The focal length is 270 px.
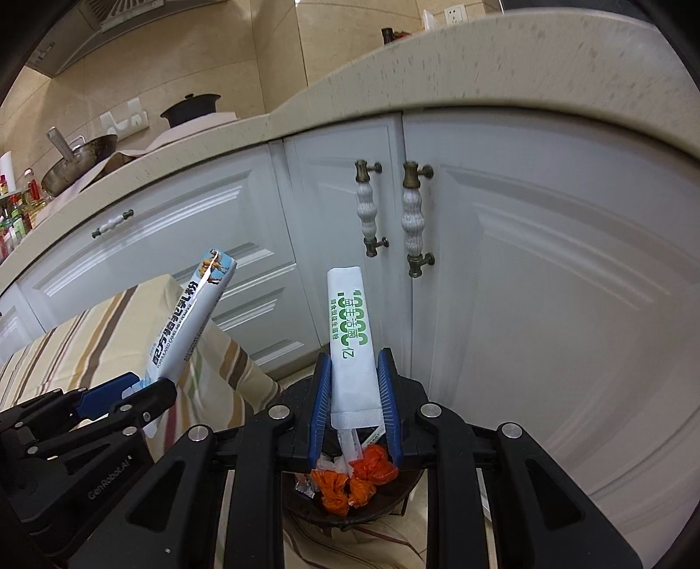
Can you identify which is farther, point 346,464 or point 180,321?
point 346,464

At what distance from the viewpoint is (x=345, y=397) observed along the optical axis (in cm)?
10.7

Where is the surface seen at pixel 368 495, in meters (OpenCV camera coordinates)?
(0.022, 0.304, 0.322)

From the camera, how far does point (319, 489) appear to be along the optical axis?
355 mm

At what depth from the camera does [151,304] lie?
29.4 centimetres

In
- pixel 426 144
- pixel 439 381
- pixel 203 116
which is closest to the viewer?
pixel 426 144

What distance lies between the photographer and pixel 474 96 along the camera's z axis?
11.9cm

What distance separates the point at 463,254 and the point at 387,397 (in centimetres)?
18.4

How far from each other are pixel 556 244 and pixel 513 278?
0.167ft

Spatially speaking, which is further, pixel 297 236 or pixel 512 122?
pixel 297 236

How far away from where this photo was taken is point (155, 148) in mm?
391

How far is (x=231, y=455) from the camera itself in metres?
0.06

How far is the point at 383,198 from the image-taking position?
0.29 meters

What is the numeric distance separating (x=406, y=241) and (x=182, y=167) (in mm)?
476

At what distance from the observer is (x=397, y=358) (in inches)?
17.66

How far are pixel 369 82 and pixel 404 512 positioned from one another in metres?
0.76

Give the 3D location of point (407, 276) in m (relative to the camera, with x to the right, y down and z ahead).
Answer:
(0.066, -0.022, 0.323)
